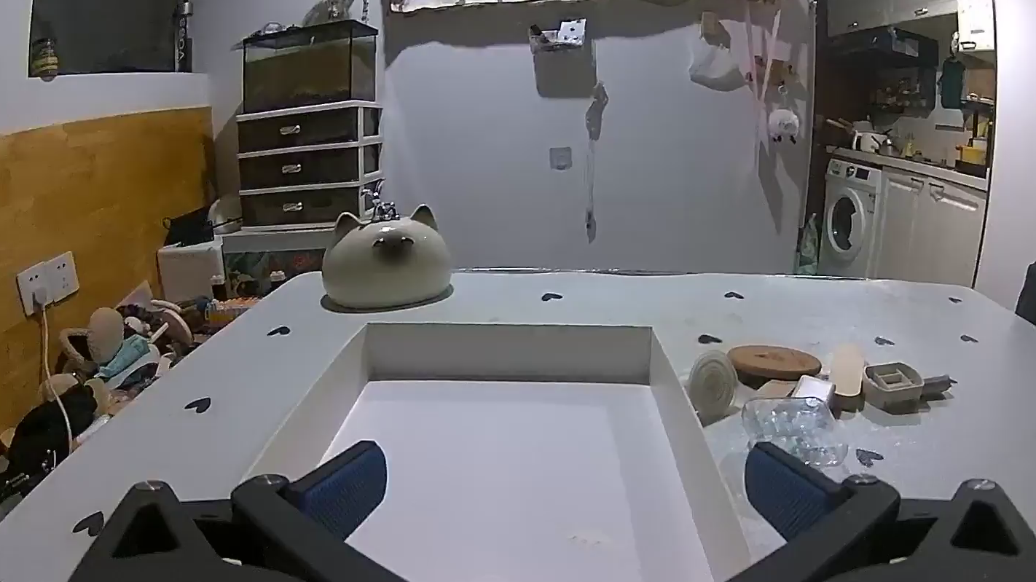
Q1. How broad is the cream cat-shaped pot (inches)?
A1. 4.3 in.

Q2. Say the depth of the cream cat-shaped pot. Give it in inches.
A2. 25.4 in.

